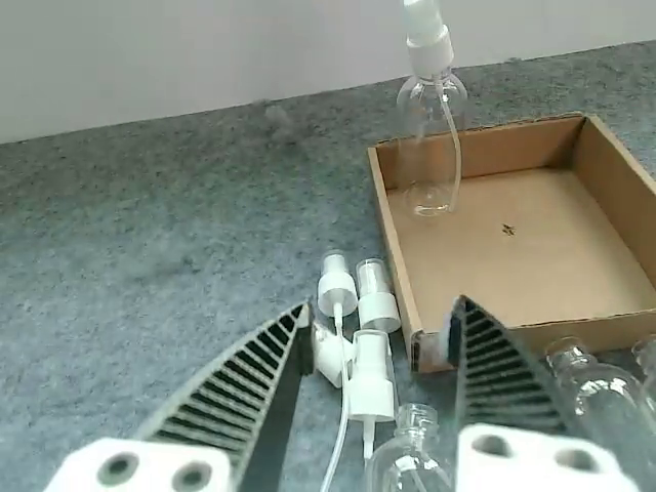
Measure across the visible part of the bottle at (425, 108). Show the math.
Physical span ≈ 4.1 cm
Edge pixels: (397, 108), (465, 108)
Span in pixels = 465 - 397 = 68 px
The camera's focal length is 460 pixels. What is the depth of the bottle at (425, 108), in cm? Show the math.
Depth = focal length * physical span / span in pixels = 460 * 4.1 / 68 = 27.7 cm
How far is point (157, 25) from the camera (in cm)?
39.0
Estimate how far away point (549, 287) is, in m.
0.269
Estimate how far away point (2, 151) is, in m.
0.433
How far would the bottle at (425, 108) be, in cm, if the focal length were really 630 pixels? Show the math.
Depth = focal length * physical span / span in pixels = 630 * 4.1 / 68 = 38.0 cm
